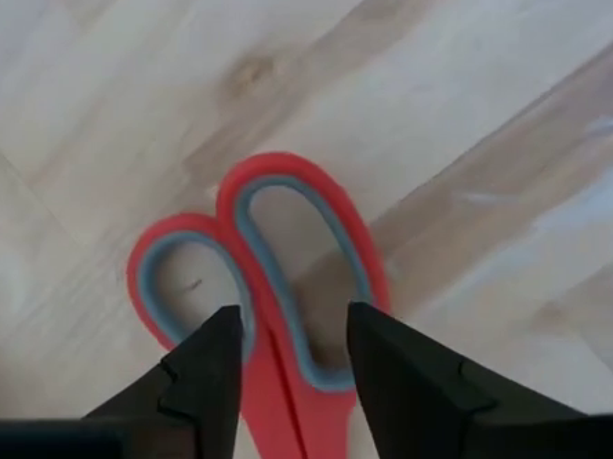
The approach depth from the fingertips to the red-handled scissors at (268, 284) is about 0.9 in.
